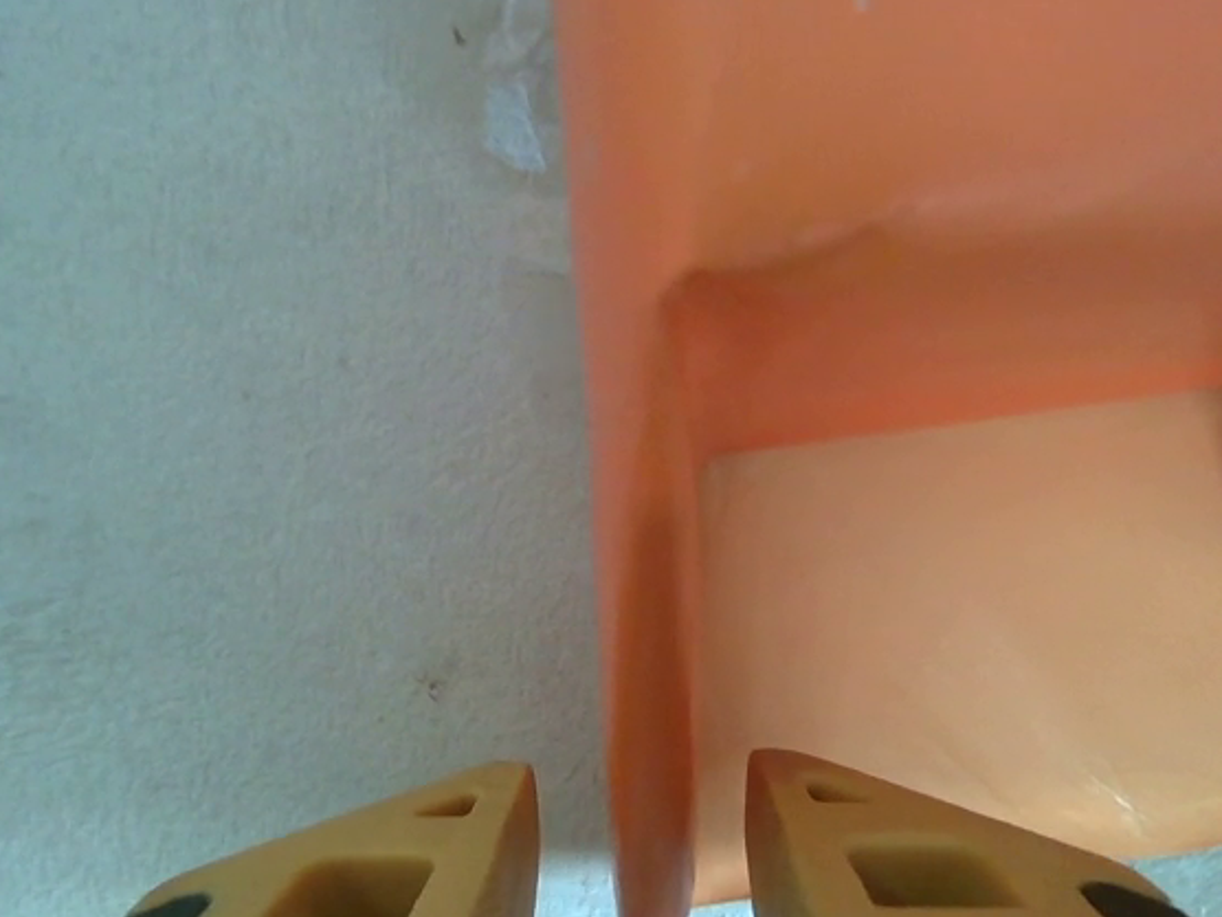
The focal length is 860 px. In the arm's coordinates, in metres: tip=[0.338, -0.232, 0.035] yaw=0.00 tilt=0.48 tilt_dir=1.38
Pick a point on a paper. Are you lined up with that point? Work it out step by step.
Paper: pixel (924, 179)
Going straight down, the gripper lands at: (628, 766)
Gap right in the picture ≈ 0.036 m
Gap up in the picture ≈ 0.072 m
Picture right, in the arm's axes = (cos(yaw), sin(yaw)) = (cos(0.00), sin(0.00)) = (1.000, 0.000)
Picture up, in the arm's axes = (-sin(yaw), cos(yaw)) = (0.000, 1.000)
Move = gap right × picture right + gap up × picture up = 0.036 × (1.000, 0.000) + 0.072 × (0.000, 1.000) = (0.036, 0.072) m
Target = tip + move = (0.338, -0.232) + (0.036, 0.072) = (0.374, -0.160) m
Length of the move = √(0.036² + 0.072²) = 0.080 m
Lined up (within 0.02 m)? 0.080 ≥ 0.02, so no
